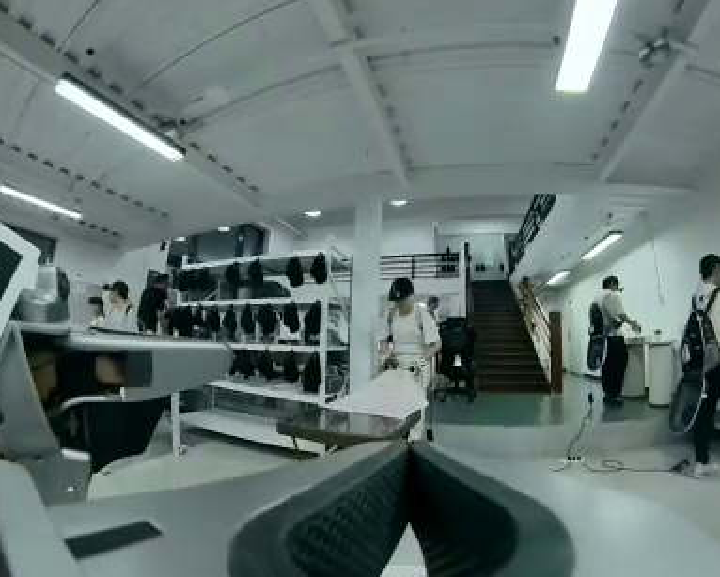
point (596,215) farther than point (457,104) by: 1.04 meters
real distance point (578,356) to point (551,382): 0.98 meters
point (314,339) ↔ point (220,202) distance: 2.52 meters
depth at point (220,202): 3.73 meters
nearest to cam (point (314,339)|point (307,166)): point (314,339)
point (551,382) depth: 3.32 meters
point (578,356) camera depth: 3.73 meters
